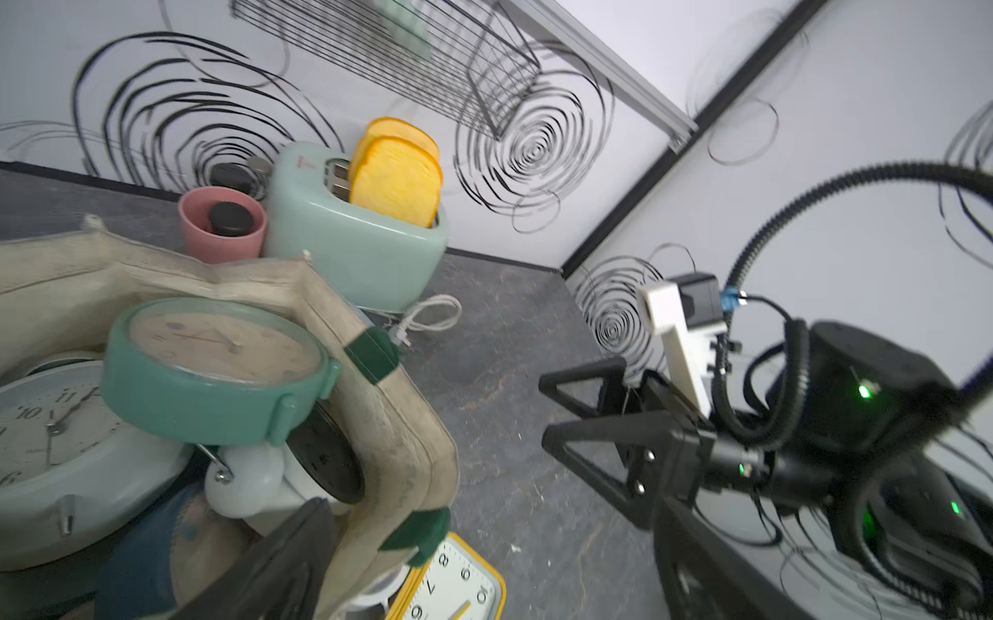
Q: If a cover slid in from the right edge of the image, would the yellow alarm clock at (456, 588) be hidden after or before the green alarm clock at (215, 373)?
A: before
Q: Suppose a depth-based mist overlay is applied to the picture. Which of the yellow alarm clock at (456, 588) or the green alarm clock at (215, 373) would be hidden less by the mist?
A: the green alarm clock
Q: To look directly at the green alarm clock at (215, 373), should a person facing the camera head-on turn left or right?
A: right
Q: Scanning the photo bottom row first and moving up, which gets encountered earlier, the yellow alarm clock at (456, 588) or the green alarm clock at (215, 373)?
A: the yellow alarm clock
Q: Suppose a straight sweep across the picture passes the white clock at (84, 470) and then the yellow alarm clock at (456, 588). Does it end on the left or right side?
A: right
